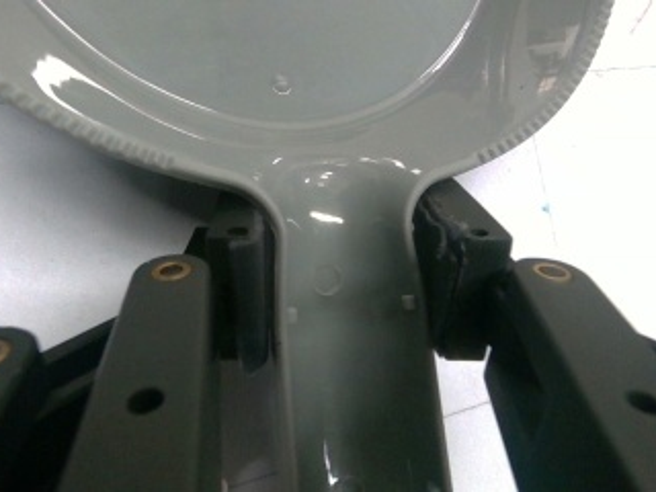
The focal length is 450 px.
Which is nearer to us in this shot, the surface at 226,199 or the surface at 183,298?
the surface at 183,298
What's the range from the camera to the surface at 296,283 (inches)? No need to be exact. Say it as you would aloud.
three inches
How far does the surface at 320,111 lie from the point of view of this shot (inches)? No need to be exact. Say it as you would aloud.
four inches
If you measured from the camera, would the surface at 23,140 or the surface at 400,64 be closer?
the surface at 23,140
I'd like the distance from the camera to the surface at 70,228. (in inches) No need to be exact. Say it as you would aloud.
four inches
